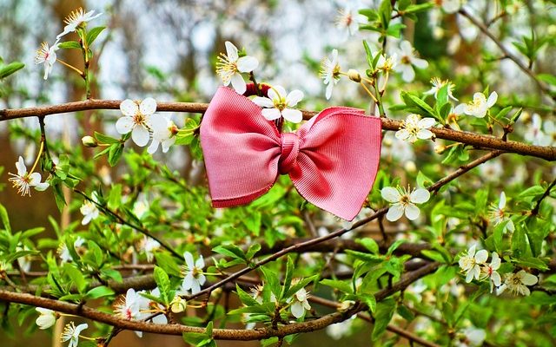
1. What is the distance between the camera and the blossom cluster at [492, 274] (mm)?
477 mm
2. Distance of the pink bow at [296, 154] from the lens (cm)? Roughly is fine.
46 cm
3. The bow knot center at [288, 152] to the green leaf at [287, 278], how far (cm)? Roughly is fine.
6 cm
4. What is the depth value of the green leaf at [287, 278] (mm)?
463 mm
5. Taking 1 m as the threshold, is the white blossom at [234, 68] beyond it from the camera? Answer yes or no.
No
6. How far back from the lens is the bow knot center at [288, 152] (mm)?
460 mm
